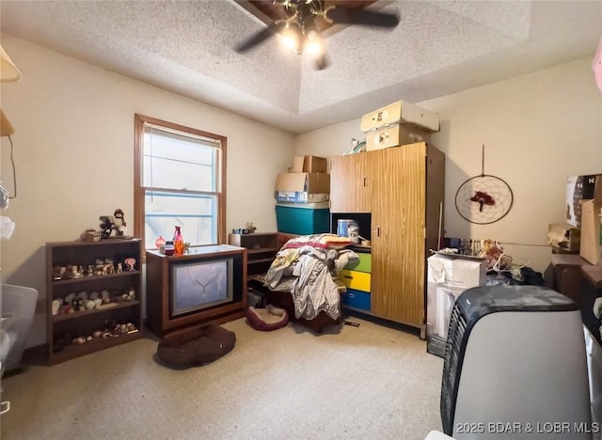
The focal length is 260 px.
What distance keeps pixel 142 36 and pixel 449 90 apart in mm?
2872

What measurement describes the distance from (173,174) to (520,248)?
365 centimetres

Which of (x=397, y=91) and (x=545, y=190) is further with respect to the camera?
(x=397, y=91)

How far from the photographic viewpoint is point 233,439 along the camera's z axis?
1.30 metres

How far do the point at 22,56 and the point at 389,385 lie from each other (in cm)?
364

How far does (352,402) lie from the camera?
157 cm

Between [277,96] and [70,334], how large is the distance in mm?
3004

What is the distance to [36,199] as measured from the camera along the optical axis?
82.7 inches

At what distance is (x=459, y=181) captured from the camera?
9.12 feet

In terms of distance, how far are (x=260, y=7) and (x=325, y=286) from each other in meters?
2.30

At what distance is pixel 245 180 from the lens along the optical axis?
359 centimetres

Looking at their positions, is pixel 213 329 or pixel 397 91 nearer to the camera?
pixel 213 329

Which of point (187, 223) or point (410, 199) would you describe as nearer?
point (410, 199)

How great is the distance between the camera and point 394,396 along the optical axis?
5.34 feet

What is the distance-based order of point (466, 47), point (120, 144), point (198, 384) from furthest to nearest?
point (120, 144), point (466, 47), point (198, 384)

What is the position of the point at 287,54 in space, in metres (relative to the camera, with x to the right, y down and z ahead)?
(-0.13, -1.52, 2.39)

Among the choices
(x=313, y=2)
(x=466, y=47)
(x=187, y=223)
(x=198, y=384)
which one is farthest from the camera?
(x=187, y=223)

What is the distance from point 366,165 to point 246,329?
2.07 m

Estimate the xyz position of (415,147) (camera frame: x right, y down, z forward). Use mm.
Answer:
(1055, -673, 2410)

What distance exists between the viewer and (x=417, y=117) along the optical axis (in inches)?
103

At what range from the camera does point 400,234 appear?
2.52m

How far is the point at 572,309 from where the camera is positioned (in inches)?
32.3

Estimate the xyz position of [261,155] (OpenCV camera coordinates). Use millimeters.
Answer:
(-565, -933, 3783)
